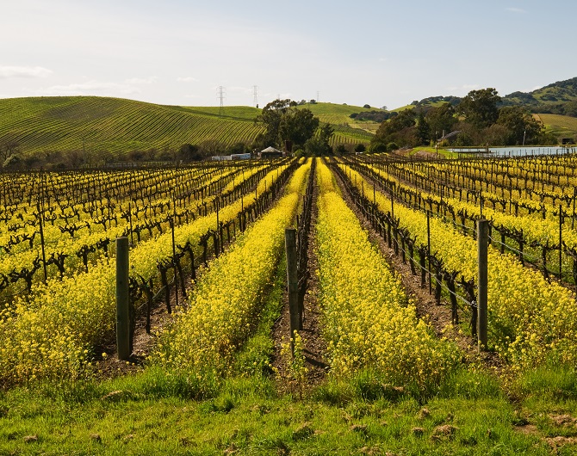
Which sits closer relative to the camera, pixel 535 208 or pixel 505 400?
pixel 505 400

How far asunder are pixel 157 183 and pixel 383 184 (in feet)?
75.0

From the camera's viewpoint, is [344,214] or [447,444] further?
[344,214]

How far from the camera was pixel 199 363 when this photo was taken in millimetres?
8102

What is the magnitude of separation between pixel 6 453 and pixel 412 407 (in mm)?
4578

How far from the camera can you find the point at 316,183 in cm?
4888

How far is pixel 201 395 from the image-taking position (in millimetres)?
7289

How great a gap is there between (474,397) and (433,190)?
3468 centimetres

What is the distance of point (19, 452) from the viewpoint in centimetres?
568

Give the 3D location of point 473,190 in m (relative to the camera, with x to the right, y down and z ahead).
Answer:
(13.04, -2.65, 37.72)

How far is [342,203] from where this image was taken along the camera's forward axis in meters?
29.8

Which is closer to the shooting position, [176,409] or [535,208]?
[176,409]

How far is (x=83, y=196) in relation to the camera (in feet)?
153

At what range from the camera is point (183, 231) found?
64.8 ft

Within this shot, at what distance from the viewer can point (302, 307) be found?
1065cm

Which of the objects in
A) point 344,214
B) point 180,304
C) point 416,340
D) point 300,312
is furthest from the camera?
point 344,214

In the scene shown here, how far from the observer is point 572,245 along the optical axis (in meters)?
15.5

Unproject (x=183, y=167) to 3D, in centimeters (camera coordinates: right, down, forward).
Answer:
(-1534, -883, 7769)

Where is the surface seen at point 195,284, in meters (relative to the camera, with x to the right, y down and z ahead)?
(-2.32, 1.41, 13.39)

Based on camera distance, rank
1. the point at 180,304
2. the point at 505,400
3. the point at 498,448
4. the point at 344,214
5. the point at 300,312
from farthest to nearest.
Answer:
the point at 344,214
the point at 180,304
the point at 300,312
the point at 505,400
the point at 498,448

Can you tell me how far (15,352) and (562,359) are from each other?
8.15m

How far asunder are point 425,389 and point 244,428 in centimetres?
250

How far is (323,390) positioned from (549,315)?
14.0ft
